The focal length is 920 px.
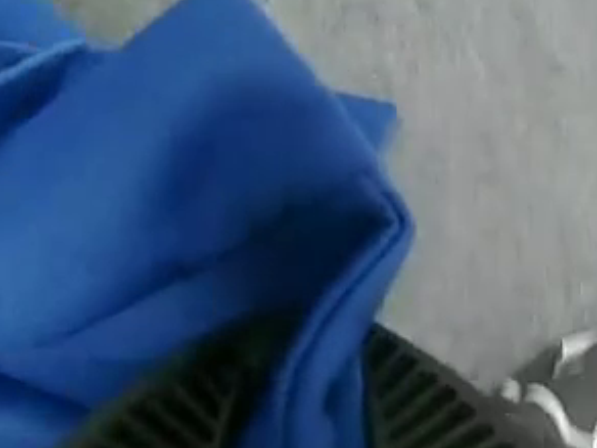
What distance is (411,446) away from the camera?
10.1 centimetres

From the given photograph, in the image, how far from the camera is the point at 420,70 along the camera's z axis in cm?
33.6

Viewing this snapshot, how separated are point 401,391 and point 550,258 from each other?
271mm

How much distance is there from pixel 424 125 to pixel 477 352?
0.281 ft

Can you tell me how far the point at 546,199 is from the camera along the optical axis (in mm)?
368

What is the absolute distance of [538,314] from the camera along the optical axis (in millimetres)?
358

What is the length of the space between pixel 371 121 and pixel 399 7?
0.170ft

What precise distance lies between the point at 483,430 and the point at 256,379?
0.095 ft

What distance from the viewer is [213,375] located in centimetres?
11.5

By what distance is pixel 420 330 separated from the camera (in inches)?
12.76

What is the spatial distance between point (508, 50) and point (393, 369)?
0.898ft

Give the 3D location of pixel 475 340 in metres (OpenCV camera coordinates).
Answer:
(0.065, 0.043, 0.339)

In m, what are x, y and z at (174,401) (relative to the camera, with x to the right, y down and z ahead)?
(-0.014, 0.020, 0.108)

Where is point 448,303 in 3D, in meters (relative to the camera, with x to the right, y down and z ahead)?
(0.054, 0.029, 0.334)

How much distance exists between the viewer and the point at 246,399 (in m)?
0.11

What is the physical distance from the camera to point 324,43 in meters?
0.31

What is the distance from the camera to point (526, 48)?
1.210 ft
